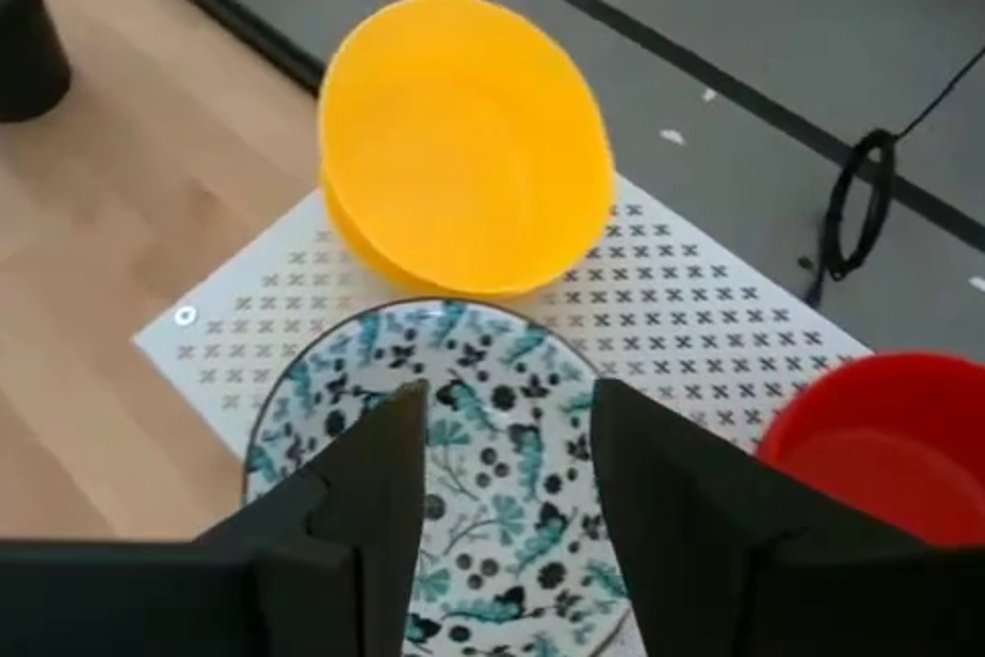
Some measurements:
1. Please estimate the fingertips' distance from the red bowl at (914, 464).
22.9 cm
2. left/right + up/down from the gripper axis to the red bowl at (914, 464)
17.2 cm to the right; 9.5 cm down
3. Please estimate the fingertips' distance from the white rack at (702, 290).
21.7 cm
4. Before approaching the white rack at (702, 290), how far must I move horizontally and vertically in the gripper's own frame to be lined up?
10.7 cm to the right; 4.7 cm down
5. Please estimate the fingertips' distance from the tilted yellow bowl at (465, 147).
20.8 cm
